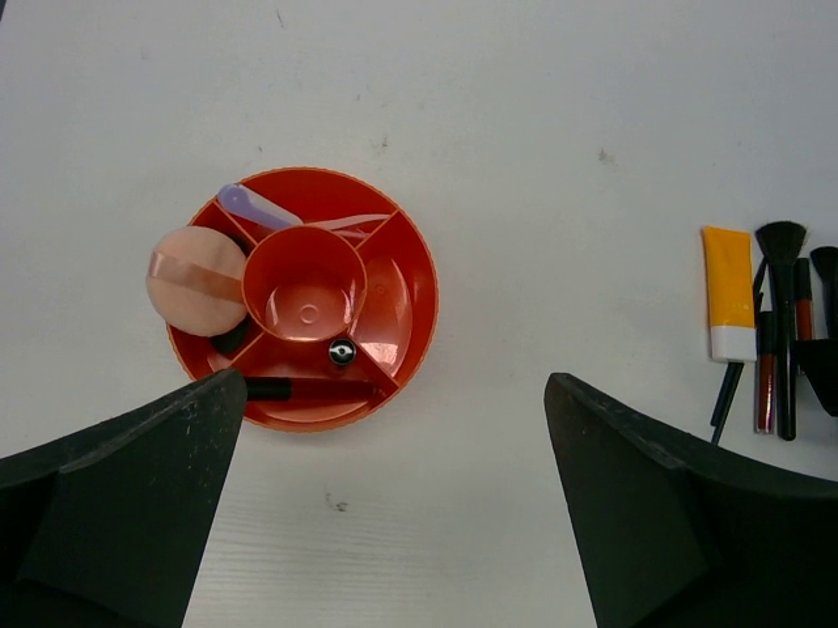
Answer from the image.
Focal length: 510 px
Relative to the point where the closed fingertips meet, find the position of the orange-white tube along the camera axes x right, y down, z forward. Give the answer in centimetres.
(27.2, -8.0, 28.2)
